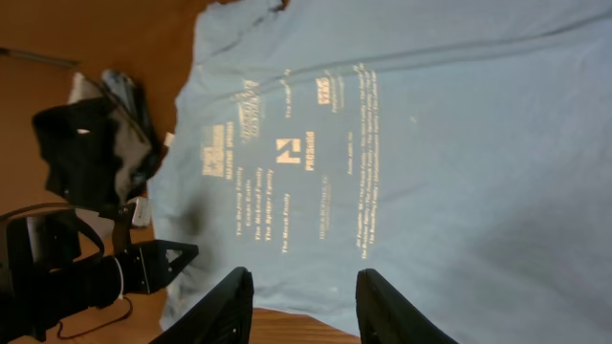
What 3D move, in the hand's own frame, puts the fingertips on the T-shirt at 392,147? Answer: 4.2 inches to the right; 2.4 inches down; 11.4 inches forward.
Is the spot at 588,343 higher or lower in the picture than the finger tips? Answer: Lower.
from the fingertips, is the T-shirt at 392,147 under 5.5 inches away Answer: No.
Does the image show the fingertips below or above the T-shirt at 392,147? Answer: Below.
